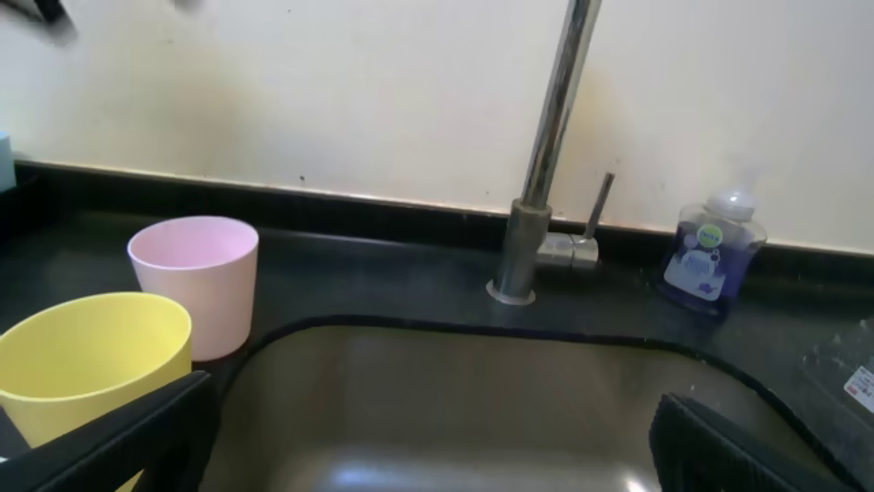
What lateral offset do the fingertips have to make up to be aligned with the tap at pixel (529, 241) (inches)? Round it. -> right by 3
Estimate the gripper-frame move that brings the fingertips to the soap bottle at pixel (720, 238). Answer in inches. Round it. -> right by 10 / down by 4 / forward by 12
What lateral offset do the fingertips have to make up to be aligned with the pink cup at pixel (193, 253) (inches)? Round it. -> left by 7
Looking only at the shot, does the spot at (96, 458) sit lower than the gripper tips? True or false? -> True.
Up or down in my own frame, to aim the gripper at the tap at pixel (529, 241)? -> down
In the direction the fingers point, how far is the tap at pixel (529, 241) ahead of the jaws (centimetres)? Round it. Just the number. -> 28
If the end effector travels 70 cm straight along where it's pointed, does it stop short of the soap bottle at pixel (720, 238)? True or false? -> False.
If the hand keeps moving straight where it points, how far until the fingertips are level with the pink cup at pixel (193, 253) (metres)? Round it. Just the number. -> 0.21
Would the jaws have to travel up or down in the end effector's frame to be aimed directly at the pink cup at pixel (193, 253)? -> down
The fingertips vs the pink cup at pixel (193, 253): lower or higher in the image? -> Lower.
